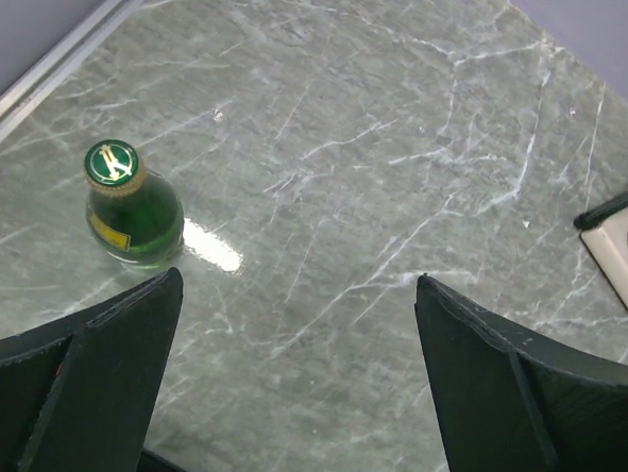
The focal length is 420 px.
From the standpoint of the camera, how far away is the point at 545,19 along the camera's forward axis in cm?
58.6

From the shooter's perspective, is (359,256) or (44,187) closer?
(44,187)

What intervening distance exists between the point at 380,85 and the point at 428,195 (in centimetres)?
14.2

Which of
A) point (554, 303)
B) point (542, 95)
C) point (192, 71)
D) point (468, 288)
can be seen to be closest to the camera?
point (192, 71)

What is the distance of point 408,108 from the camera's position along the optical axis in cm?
49.6

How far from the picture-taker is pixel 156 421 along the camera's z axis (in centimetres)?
35.6

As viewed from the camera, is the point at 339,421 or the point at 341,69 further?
the point at 341,69

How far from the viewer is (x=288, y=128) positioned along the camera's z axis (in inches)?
17.52

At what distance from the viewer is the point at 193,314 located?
1.251 feet

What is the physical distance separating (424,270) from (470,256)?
6.4 cm

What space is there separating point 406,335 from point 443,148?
0.23 meters

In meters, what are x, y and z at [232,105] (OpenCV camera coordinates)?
(-0.085, -0.135, 0.431)

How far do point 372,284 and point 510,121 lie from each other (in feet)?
0.98

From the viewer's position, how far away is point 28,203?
0.36 m

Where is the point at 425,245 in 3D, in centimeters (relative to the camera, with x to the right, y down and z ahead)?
(12.5, 1.0, 46.7)

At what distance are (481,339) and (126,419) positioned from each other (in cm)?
9.1

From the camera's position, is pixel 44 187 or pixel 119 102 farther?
pixel 119 102

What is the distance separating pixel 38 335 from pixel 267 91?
1.304ft

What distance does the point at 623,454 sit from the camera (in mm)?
54

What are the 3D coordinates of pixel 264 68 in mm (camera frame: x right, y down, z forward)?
(-54, -182, 450)

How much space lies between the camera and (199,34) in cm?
43.5

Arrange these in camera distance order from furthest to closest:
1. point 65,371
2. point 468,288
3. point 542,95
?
point 542,95
point 468,288
point 65,371

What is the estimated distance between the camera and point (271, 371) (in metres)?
0.39
